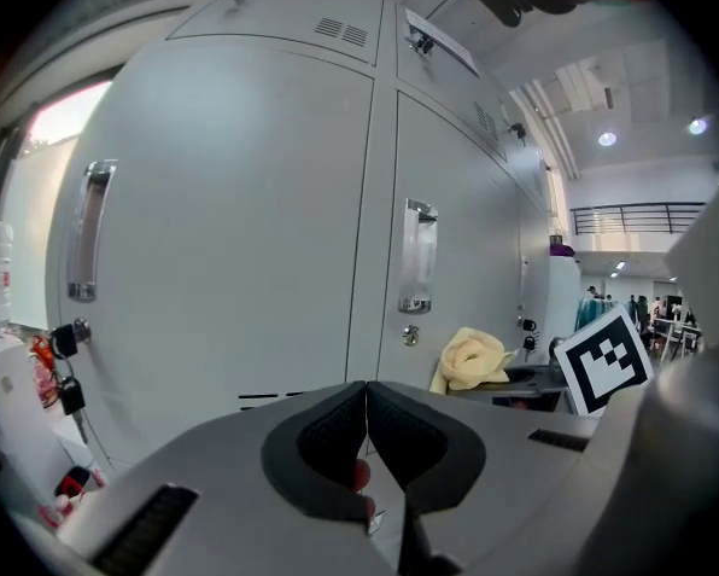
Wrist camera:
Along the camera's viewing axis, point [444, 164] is 7.1 inches out.
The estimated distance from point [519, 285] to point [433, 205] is 10.2 inches.
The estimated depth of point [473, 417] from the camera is 2.4 inches.
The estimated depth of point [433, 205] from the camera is 6.8 inches.
